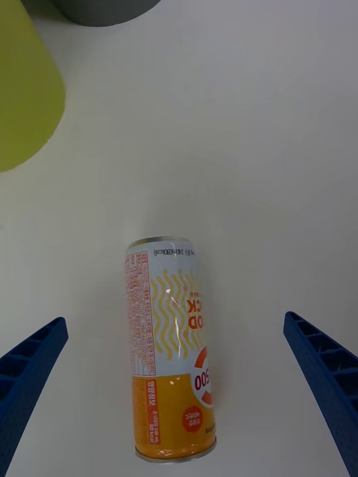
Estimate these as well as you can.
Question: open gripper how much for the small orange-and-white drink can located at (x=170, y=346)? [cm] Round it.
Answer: 5 cm

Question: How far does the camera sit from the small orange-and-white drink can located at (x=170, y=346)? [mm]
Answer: 180 mm

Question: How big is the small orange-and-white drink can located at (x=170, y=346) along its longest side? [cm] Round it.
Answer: 13 cm

